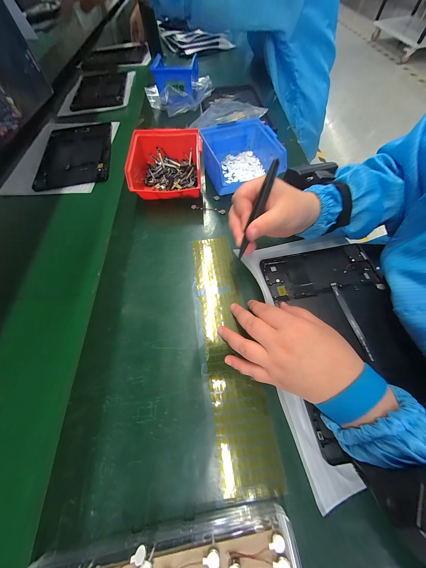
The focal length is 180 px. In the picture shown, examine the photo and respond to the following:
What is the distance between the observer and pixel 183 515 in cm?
16.2

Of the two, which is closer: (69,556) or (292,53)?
(69,556)

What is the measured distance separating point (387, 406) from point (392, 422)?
1.1 cm

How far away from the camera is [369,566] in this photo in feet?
0.490

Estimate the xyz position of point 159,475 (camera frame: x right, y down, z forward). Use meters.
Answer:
(-0.052, 0.186, 0.174)

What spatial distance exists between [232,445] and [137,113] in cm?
74.9

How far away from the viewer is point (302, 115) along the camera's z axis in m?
0.596

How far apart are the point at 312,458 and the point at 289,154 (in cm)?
51.6

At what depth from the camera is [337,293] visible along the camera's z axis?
246 mm

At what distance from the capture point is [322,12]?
0.434 m

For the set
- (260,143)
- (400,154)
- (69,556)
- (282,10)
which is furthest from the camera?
(282,10)

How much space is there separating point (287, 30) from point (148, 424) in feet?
2.786

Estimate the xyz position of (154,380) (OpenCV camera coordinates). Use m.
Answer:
(-0.068, 0.112, 0.209)

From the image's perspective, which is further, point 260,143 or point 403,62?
point 403,62

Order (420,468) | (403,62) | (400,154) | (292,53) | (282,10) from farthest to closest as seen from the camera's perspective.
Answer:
(403,62)
(292,53)
(282,10)
(400,154)
(420,468)

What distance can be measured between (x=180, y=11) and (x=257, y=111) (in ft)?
0.865

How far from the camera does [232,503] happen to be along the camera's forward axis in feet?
0.540

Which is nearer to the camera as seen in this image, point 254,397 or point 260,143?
point 254,397

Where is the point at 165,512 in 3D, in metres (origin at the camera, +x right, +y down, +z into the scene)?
(-0.043, 0.208, 0.163)

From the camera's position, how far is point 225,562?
0.136 meters

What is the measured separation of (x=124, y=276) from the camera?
270mm

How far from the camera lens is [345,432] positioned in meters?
0.150
